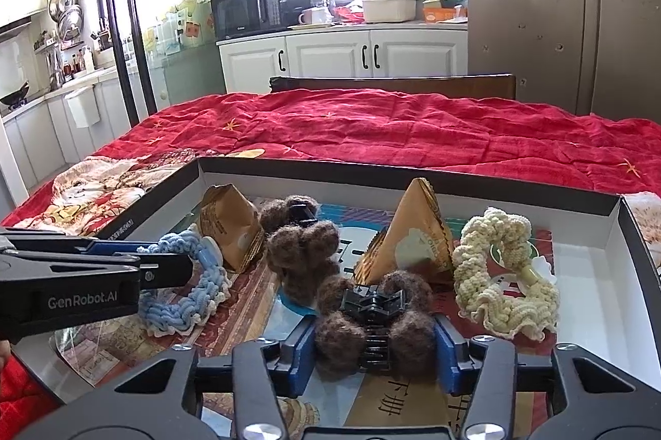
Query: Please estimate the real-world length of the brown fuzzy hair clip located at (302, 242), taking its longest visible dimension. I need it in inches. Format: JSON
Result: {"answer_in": 2.3}
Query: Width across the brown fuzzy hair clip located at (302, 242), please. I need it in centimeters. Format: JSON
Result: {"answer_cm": 3.6}
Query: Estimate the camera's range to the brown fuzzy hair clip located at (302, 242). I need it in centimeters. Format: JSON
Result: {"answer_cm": 17.5}
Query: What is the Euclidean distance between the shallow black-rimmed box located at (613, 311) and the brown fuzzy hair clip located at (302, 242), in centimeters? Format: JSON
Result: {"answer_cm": 16.5}
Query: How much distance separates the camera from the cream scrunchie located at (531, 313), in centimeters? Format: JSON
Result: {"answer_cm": 15.3}
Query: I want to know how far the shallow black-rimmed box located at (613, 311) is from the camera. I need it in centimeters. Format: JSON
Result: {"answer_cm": 17.1}
